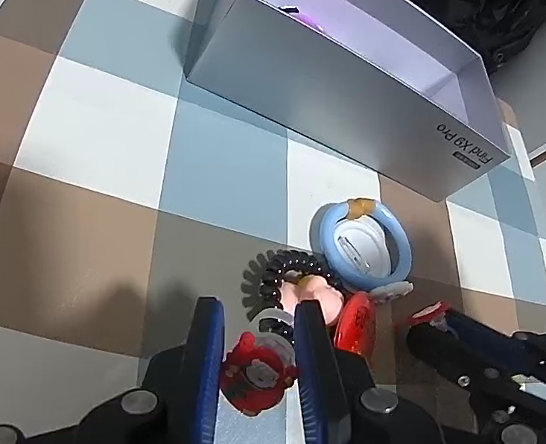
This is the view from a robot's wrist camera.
viewer distance to pixel x=387, y=239: 251 millimetres
distance pixel x=60, y=325 to pixel x=387, y=239: 175 millimetres
pixel x=46, y=365 distance from lens: 140 millimetres
farther from camera (pixel x=338, y=54 vs pixel x=46, y=273): pixel x=338, y=54
Distance (pixel x=200, y=196, pixel x=338, y=54): 91 millimetres
pixel x=381, y=231 depth: 252 millimetres
